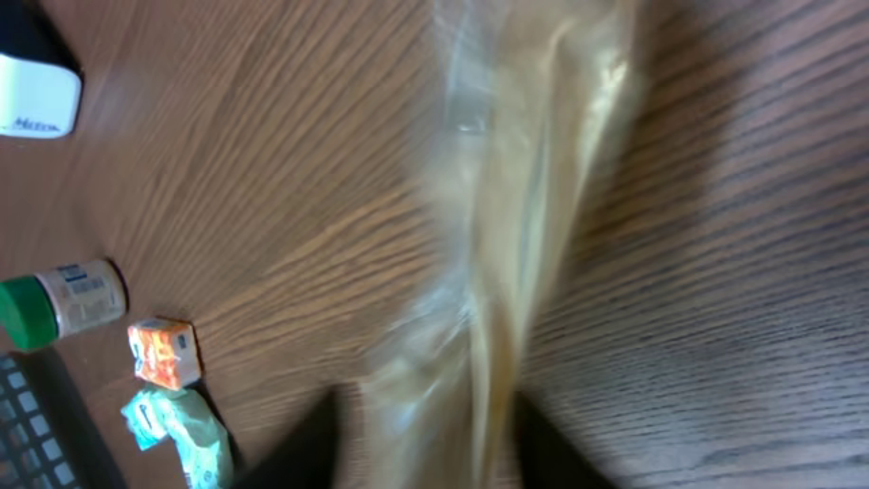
(1) Along the direction of approach, how far does the pale green packet lie ahead of the tips?
a) 9.0 inches b) 15.4 inches
Solution: a
(2) Check the distance from my fingertips to the orange box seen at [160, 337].
a) 8.5 inches b) 14.3 inches c) 24.3 inches d) 5.0 inches
Solution: b
(3) Left or right: where is the pale green packet relative to the jaws?
a) left b) right
Solution: a
